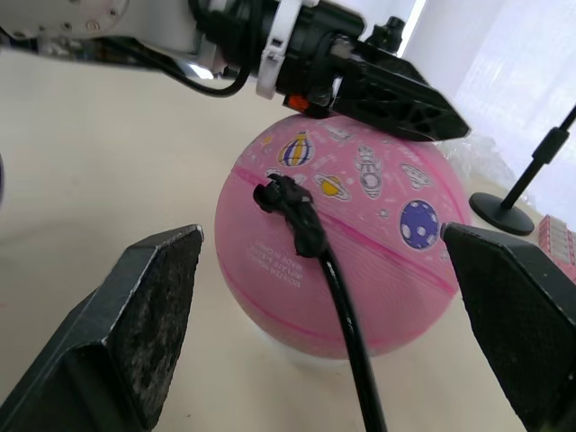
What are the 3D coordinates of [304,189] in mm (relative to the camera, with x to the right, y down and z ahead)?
(8, -12, 173)

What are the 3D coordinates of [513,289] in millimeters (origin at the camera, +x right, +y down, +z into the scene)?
(46, 15, 70)

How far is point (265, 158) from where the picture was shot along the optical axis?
0.679ft

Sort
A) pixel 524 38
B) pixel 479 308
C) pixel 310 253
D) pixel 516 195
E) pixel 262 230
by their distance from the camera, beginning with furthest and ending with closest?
pixel 524 38 → pixel 516 195 → pixel 262 230 → pixel 310 253 → pixel 479 308

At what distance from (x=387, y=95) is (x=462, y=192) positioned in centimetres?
7.4

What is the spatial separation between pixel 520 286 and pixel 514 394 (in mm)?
23

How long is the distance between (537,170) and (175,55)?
53.3 cm

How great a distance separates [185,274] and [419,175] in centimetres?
14.8

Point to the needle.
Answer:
(286, 201)

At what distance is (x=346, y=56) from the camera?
0.584 ft

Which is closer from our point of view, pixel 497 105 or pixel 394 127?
pixel 394 127

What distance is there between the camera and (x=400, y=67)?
18.9cm

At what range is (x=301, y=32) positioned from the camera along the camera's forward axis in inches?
7.31

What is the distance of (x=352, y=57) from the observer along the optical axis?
0.179 m

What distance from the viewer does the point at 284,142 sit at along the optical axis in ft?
0.674

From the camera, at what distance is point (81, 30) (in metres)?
0.186

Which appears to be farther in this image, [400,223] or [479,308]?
[400,223]

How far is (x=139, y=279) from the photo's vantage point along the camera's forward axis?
65 millimetres
